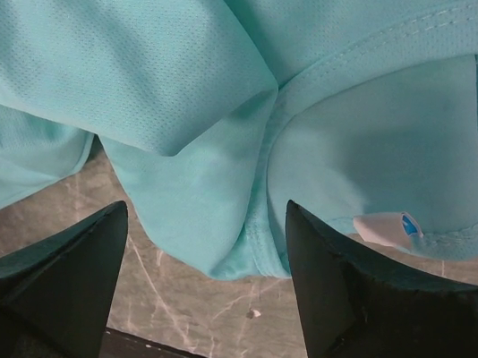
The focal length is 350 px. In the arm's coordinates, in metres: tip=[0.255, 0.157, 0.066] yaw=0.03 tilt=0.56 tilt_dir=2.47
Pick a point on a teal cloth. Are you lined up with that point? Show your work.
Teal cloth: pixel (244, 83)
Spot straight below the gripper: (234, 175)
Gap right in the image ≈ 0.012 m
Gap up in the image ≈ 0.053 m
Image right, in the arm's axes = (cos(yaw), sin(yaw)) = (cos(0.03), sin(0.03)) = (1.000, 0.030)
Image up, in the arm's axes = (-sin(yaw), cos(yaw)) = (-0.030, 1.000)
Move = gap right × image right + gap up × image up = 0.012 × (1.000, 0.030) + 0.053 × (-0.030, 1.000) = (0.010, 0.053) m
Target = tip + move = (0.255, 0.157) + (0.010, 0.053) = (0.265, 0.210) m
Length of the move = √(0.010² + 0.053²) = 0.054 m
Lined up (within 0.02 m)? 0.054 ≥ 0.02, so no
